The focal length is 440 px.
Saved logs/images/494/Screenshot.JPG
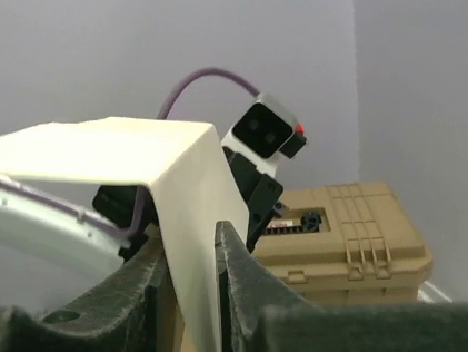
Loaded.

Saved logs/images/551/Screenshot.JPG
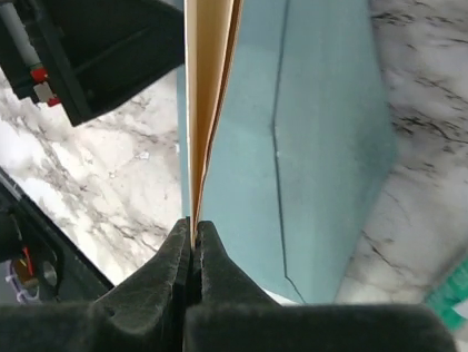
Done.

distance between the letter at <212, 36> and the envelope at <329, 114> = 0.145 m
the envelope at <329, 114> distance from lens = 0.232 m
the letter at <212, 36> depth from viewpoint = 0.099 m
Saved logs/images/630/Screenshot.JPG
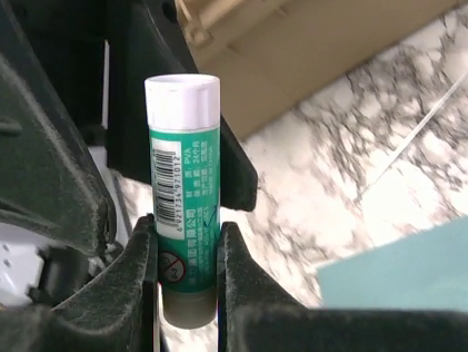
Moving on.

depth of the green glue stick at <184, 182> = 0.115 m
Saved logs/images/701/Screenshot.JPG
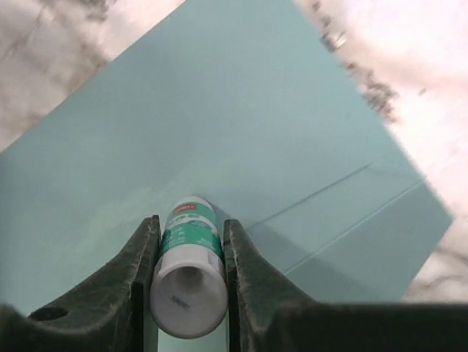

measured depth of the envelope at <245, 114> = 0.173 m
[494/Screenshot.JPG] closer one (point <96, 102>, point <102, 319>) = point <102, 319>
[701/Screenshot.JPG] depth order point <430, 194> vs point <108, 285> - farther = point <430, 194>
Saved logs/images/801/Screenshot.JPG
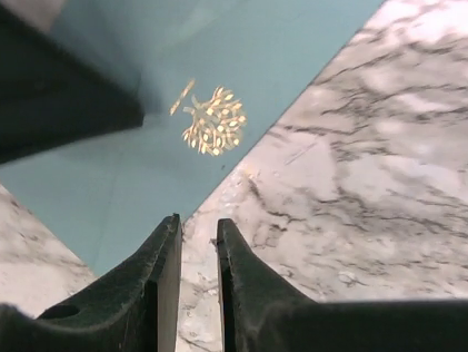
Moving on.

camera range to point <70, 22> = 0.202 m
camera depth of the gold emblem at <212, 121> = 0.198 m
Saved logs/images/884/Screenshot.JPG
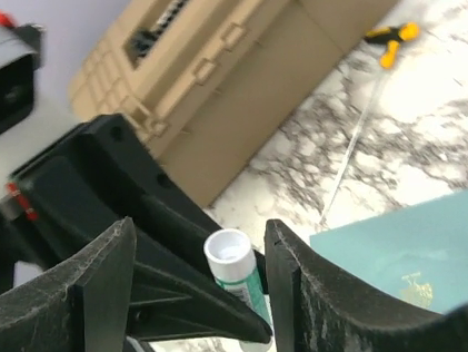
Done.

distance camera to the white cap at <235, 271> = 0.181 m
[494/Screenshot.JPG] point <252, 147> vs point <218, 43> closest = point <252, 147>
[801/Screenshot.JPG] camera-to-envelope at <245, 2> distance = 0.181 m
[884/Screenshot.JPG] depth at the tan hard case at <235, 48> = 0.480 m
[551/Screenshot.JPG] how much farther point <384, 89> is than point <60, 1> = 0.036 m
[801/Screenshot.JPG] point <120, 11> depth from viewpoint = 0.195 m
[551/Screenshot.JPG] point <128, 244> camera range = 0.393 m
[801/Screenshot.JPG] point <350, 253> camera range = 0.200 m
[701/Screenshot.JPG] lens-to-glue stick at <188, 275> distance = 0.106 m
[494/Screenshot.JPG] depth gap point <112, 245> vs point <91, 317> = 0.368 m
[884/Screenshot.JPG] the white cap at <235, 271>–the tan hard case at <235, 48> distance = 0.349 m
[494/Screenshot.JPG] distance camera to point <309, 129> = 0.962 m
